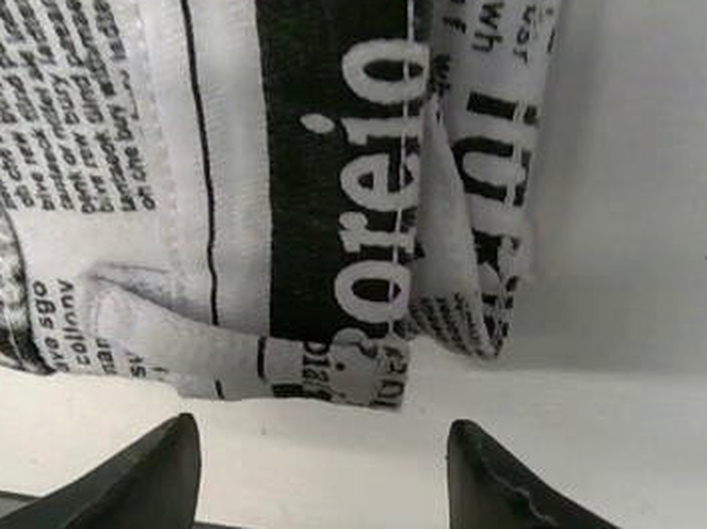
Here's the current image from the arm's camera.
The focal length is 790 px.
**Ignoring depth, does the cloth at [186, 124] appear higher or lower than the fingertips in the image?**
higher

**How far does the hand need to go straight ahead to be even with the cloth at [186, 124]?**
14 mm

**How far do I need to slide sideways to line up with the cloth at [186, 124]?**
left by 18 mm

